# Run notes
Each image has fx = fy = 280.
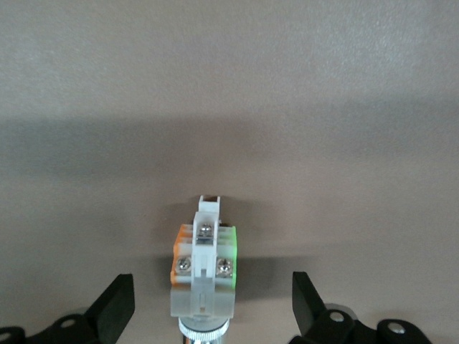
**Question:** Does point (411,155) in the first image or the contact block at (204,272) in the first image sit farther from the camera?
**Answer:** Of the two, point (411,155) in the first image and the contact block at (204,272) in the first image, the farther is point (411,155) in the first image.

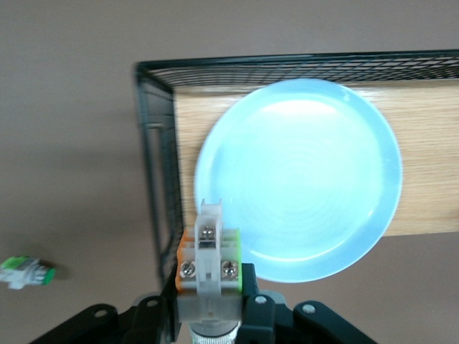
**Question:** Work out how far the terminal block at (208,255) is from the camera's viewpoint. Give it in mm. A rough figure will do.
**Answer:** From the lens, the terminal block at (208,255) is about 124 millimeters away.

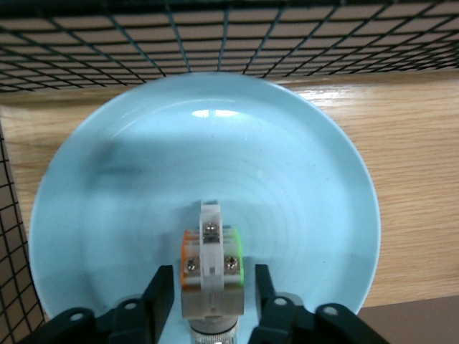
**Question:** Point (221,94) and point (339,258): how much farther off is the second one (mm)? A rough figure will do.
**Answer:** From the camera, point (339,258) is more distant than point (221,94) by 29 millimeters.

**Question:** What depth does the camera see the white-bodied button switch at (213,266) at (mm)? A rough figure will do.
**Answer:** The white-bodied button switch at (213,266) has a depth from the camera of 126 millimeters.

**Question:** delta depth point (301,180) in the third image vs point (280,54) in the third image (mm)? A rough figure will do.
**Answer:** The depth of point (301,180) in the third image exceeds that of point (280,54) in the third image by 51 millimeters.

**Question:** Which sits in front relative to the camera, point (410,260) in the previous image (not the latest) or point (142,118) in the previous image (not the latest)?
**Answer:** Of point (410,260) in the previous image (not the latest) and point (142,118) in the previous image (not the latest), the one in front from the camera's view is point (142,118) in the previous image (not the latest).

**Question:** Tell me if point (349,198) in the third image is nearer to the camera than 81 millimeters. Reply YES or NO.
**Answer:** NO

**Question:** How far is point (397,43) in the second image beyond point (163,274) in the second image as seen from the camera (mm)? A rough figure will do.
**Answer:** The extra depth of point (397,43) in the second image over point (163,274) in the second image is 205 millimeters.

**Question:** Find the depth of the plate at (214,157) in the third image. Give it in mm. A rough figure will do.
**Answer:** The plate at (214,157) in the third image lies at roughly 154 millimeters from the camera.

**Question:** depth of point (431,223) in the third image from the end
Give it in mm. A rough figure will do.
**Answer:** The photo places point (431,223) in the third image from the end at a depth of 157 millimeters.

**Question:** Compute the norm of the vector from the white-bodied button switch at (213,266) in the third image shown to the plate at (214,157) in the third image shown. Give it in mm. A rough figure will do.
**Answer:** Measured point to point, the white-bodied button switch at (213,266) in the third image shown and the plate at (214,157) in the third image shown are 59 millimeters apart.

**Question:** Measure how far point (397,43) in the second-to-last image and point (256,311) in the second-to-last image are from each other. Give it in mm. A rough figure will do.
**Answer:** From point (397,43) in the second-to-last image to point (256,311) in the second-to-last image it is 441 millimeters.

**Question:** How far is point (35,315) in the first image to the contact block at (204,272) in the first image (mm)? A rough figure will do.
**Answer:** The real-world distance between point (35,315) in the first image and the contact block at (204,272) in the first image is approximately 124 millimeters.

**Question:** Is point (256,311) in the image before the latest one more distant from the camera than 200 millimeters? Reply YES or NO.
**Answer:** NO

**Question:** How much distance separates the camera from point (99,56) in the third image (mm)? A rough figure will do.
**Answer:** Relative to the camera, point (99,56) in the third image sits at a depth of 96 millimeters.

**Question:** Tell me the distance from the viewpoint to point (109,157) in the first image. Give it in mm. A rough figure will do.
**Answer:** The range from the camera to point (109,157) in the first image is 142 millimeters.

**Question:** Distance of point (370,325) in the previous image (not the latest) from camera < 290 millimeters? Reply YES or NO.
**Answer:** NO

